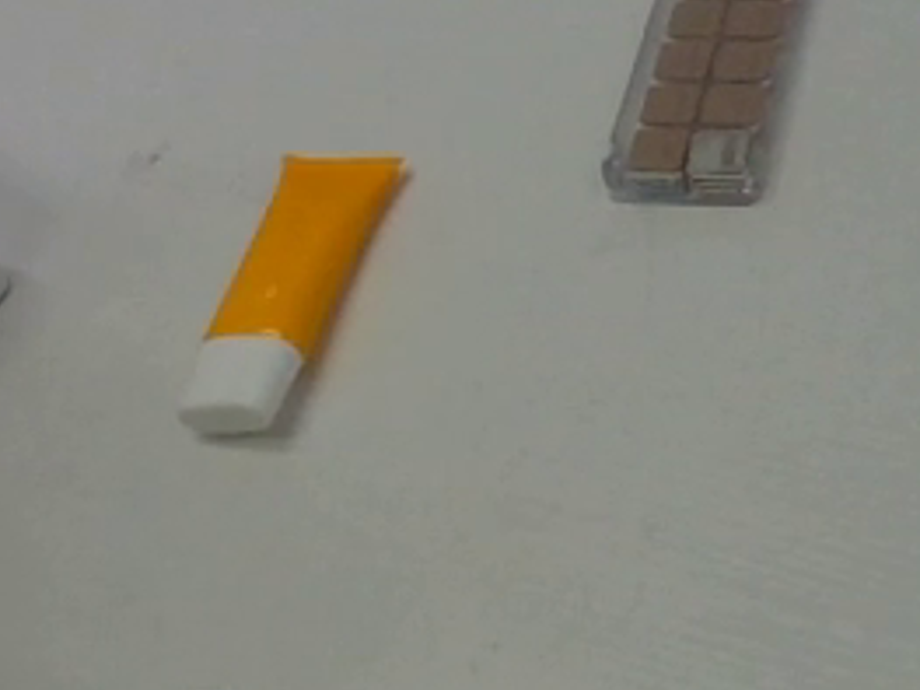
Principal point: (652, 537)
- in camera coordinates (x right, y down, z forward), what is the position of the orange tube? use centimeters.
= (-11.4, -7.8, 43.6)
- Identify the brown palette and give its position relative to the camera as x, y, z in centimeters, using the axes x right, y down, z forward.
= (2.2, -18.1, 47.5)
